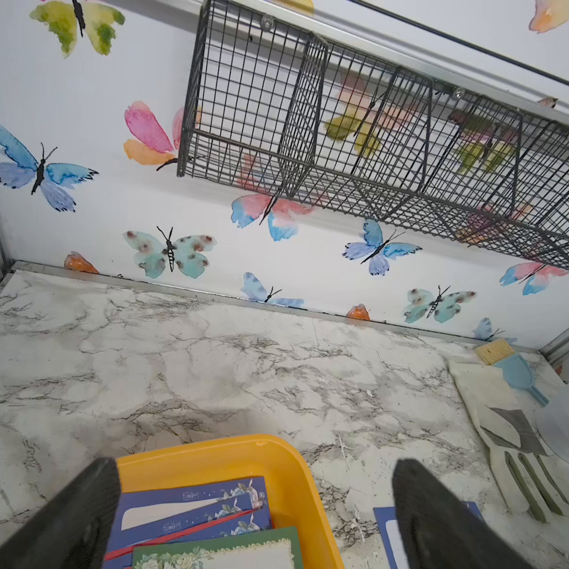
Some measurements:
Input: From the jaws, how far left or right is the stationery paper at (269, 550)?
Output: Something like 0.017 m to the right.
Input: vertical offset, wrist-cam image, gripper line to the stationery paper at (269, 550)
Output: Shift 0.292 m down to line up.
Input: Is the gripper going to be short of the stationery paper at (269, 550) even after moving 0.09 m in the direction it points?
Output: Yes
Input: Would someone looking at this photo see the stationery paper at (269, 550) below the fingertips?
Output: Yes.
